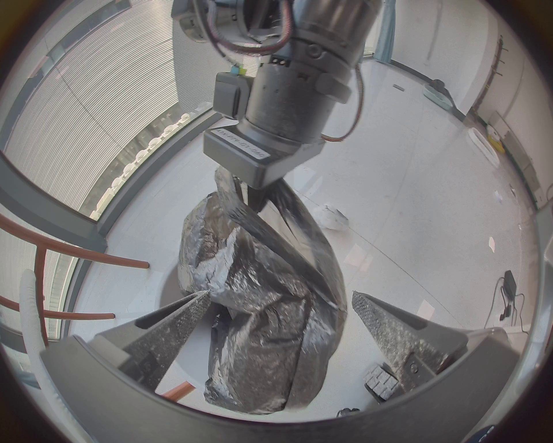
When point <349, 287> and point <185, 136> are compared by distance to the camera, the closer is point <349, 287>.
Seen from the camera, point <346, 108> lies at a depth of 68 centimetres.
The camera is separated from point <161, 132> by 60 centimetres.
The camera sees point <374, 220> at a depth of 43 centimetres.
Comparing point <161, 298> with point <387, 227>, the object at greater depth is point <387, 227>.
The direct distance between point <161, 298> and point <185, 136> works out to 78 centimetres.
